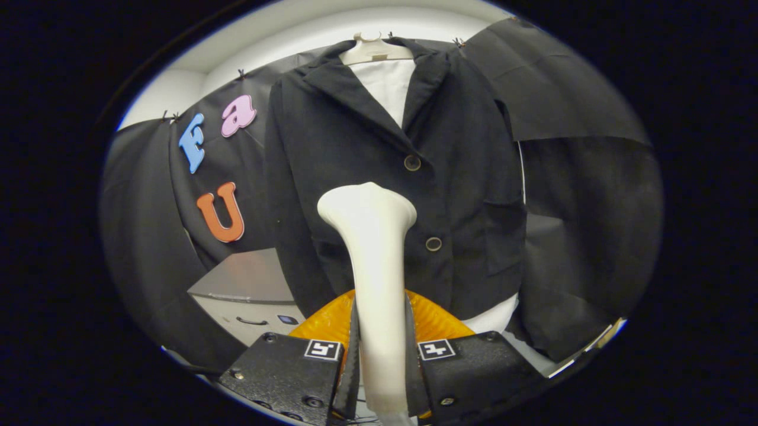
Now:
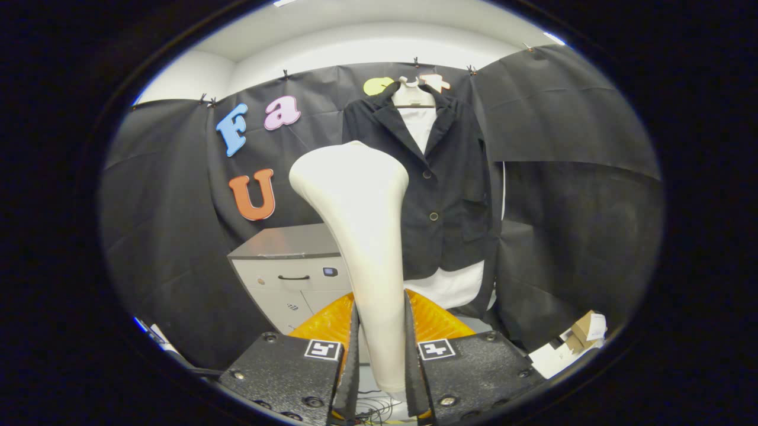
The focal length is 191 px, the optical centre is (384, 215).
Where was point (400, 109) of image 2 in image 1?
[353, 65]
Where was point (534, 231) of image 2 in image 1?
[564, 226]
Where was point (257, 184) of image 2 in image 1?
[222, 201]
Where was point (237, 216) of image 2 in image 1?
[211, 239]
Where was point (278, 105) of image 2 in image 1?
[234, 107]
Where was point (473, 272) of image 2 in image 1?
[501, 310]
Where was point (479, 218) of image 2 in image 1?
[514, 231]
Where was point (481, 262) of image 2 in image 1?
[512, 297]
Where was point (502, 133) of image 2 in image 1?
[511, 105]
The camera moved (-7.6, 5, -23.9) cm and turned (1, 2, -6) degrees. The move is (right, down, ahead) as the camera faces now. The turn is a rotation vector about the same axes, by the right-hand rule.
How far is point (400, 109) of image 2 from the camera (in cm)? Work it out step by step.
Same point in image 1: (353, 65)
Lens distortion: too large to triangulate
Estimated depth ≈ 46.8 cm
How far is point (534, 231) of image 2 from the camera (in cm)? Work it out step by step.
Same point in image 1: (564, 226)
Lens distortion: too large to triangulate
Estimated depth ≈ 76.0 cm
